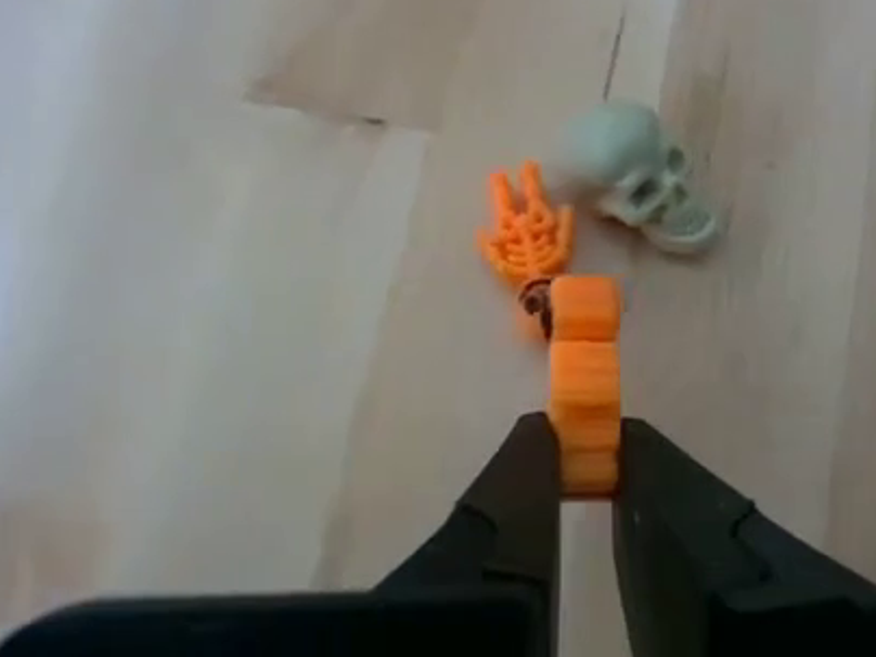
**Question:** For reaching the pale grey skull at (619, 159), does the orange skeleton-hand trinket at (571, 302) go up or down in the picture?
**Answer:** up

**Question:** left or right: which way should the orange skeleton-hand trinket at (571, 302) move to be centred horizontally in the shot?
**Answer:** left

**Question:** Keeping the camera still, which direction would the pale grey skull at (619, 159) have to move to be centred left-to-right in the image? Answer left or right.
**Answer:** left

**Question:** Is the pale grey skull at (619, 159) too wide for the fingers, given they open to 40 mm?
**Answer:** no

